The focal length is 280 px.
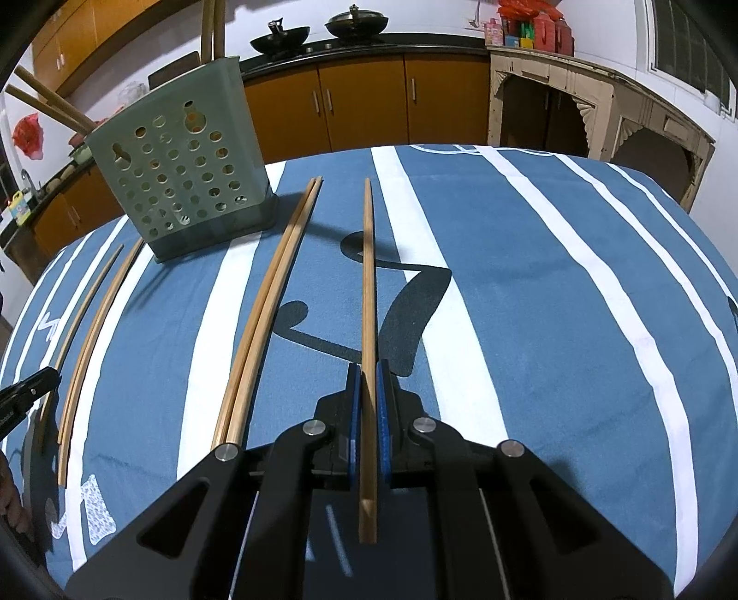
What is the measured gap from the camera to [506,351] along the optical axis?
134mm

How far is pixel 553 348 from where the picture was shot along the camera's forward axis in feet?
0.430

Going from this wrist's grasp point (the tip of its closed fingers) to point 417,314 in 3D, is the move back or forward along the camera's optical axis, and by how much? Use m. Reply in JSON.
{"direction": "forward", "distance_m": 0.026}

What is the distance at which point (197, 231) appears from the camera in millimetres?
211

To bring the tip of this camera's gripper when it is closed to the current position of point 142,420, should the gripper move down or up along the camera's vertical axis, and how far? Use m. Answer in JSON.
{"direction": "down", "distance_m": 0.037}

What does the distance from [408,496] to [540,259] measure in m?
0.172

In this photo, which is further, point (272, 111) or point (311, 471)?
point (272, 111)

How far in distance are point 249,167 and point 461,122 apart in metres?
1.384

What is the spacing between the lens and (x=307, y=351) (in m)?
0.146

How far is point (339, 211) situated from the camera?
23.0 cm

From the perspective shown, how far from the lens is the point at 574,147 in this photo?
3.946 feet

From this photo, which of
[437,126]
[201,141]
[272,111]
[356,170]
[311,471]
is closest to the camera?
[311,471]

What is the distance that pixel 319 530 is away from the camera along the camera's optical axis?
0.290 ft

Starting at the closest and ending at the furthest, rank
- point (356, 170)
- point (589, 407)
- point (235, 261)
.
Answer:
1. point (589, 407)
2. point (235, 261)
3. point (356, 170)

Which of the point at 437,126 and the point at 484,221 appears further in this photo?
the point at 437,126

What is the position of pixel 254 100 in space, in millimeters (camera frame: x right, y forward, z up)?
(-527, 1003, 920)

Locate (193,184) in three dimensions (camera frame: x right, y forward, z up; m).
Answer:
(-0.137, 0.178, 0.090)

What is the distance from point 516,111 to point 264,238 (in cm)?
153.5

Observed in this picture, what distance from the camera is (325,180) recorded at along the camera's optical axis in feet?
0.889

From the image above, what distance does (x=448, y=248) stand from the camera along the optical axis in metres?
0.188

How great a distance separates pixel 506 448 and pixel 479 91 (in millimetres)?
1517

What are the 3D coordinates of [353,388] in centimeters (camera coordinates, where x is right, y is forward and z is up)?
(-0.6, 10.0, -3.2)

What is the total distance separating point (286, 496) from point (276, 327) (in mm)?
118

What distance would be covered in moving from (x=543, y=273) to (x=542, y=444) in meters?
0.114

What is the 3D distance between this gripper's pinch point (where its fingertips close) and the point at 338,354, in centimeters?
2.4

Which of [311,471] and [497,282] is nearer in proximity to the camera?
[311,471]

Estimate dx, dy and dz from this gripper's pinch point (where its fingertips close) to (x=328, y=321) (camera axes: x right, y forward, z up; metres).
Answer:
(-0.023, 0.028, 0.024)
